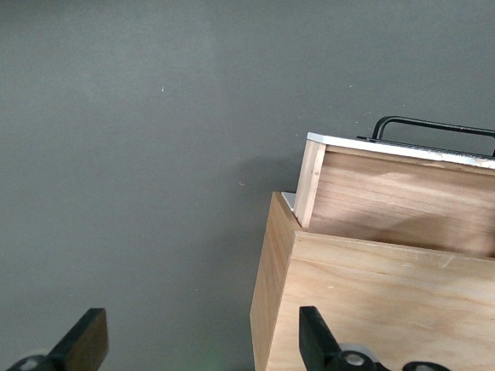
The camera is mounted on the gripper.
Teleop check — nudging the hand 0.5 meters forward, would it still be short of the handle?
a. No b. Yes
a. No
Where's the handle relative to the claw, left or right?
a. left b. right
b. right
